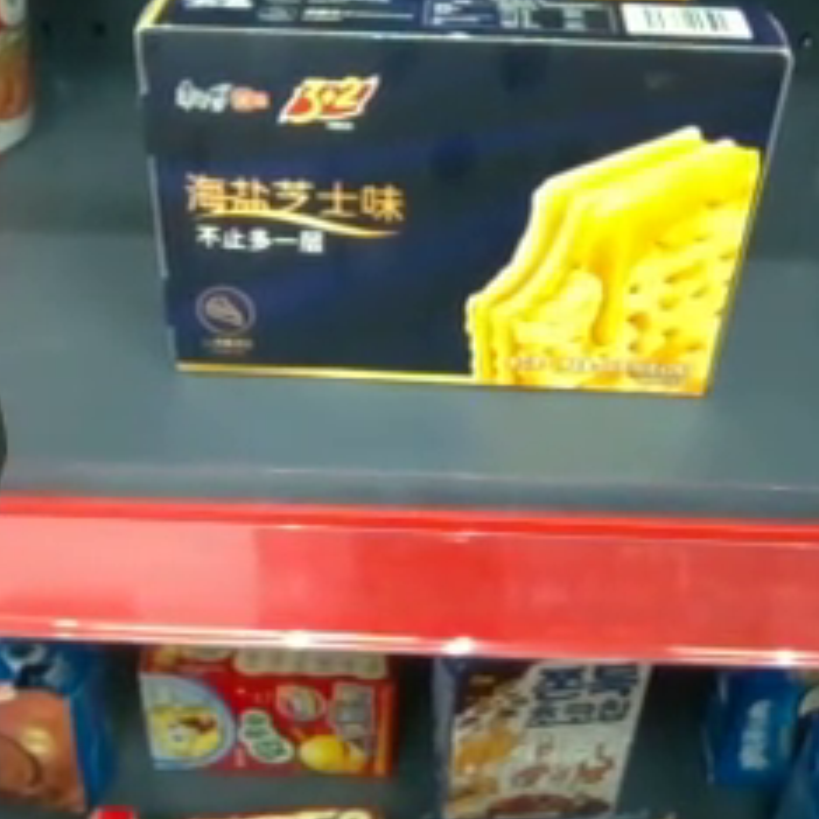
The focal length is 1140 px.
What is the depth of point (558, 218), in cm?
27.6
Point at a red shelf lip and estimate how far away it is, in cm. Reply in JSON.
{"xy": [127, 568], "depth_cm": 28.1}
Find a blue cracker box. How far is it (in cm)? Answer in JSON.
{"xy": [453, 166], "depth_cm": 27.1}
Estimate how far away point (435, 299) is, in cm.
29.3
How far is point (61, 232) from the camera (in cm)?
37.4
